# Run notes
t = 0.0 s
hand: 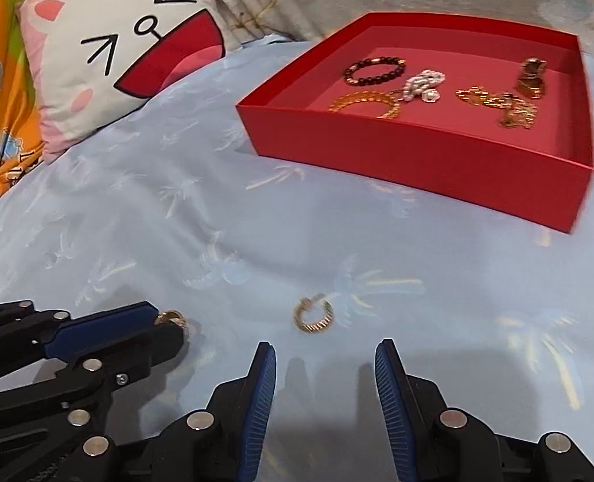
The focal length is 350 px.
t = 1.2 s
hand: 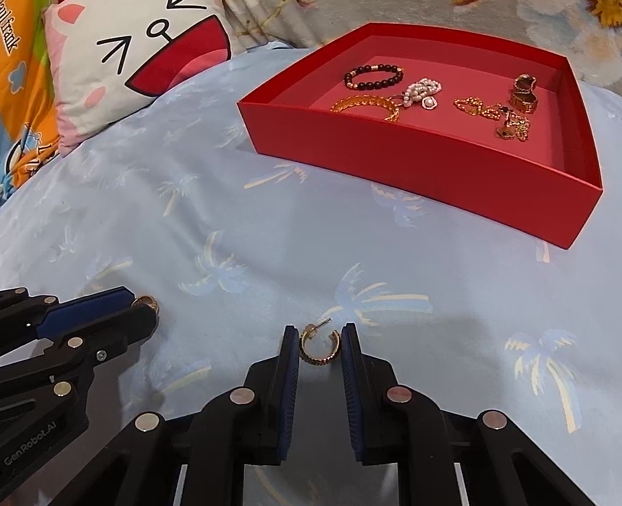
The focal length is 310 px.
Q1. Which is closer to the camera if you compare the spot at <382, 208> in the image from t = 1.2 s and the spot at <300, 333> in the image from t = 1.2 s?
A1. the spot at <300, 333> in the image from t = 1.2 s

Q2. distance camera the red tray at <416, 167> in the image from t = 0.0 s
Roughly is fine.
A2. roughly 8 inches

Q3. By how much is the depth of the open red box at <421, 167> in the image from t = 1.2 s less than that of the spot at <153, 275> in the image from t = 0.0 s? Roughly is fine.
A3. 2 inches

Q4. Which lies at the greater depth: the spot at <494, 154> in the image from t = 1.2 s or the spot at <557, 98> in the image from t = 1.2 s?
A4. the spot at <557, 98> in the image from t = 1.2 s

